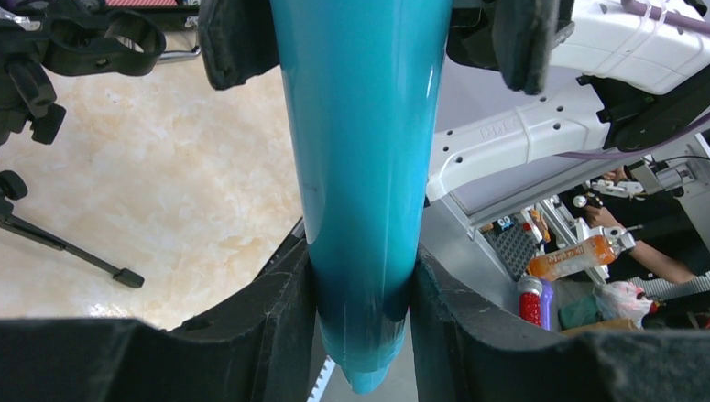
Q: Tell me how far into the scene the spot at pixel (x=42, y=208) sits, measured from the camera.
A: 31.3 centimetres
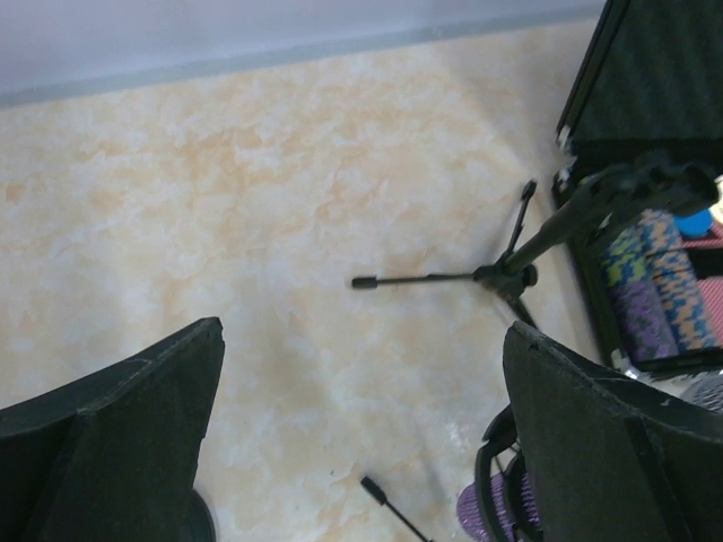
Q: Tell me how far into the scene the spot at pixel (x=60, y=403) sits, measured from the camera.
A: 8.3 centimetres
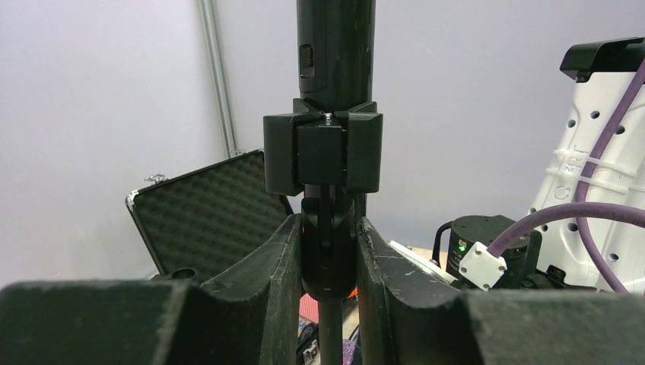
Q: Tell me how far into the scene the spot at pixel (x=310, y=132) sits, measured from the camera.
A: 10.8 centimetres
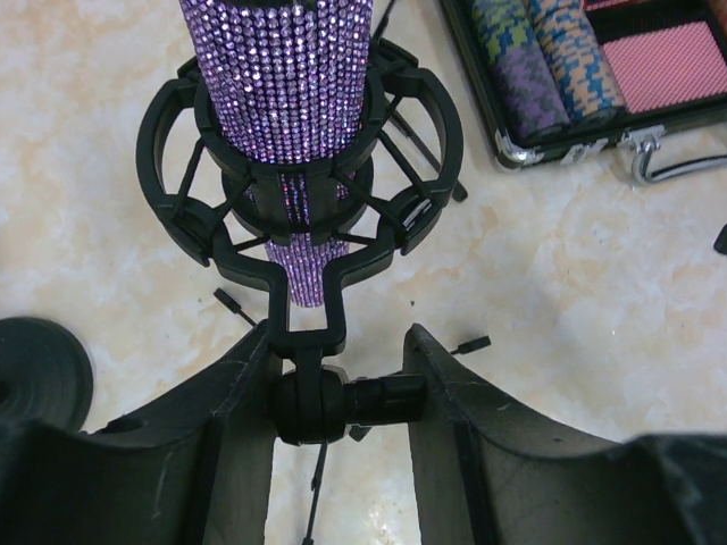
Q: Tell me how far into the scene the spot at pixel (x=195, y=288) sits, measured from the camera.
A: 36.2 centimetres
